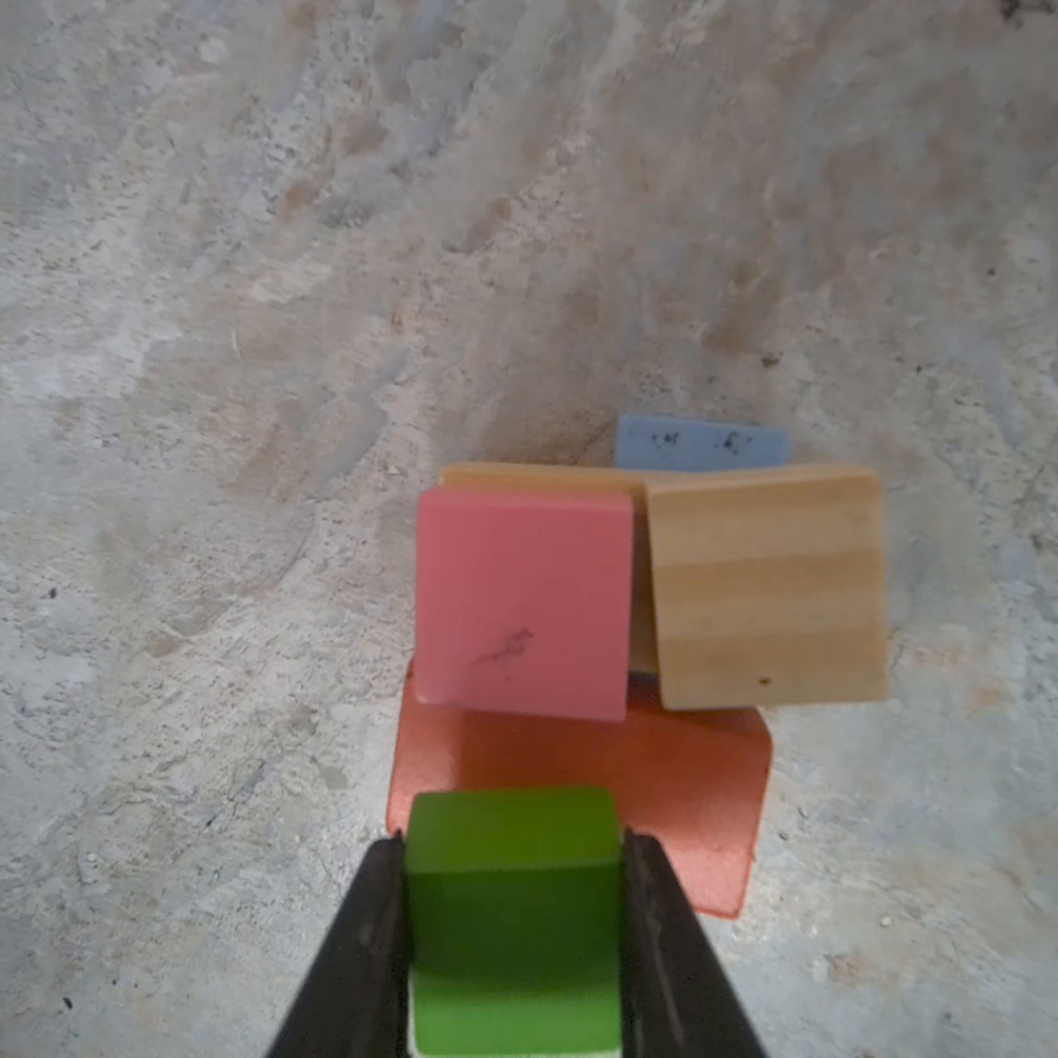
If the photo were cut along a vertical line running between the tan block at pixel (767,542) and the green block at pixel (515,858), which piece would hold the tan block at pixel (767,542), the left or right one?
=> right
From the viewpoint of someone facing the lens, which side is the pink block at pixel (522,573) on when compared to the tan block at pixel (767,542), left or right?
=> right
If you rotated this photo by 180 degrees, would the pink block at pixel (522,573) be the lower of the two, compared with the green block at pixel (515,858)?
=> yes
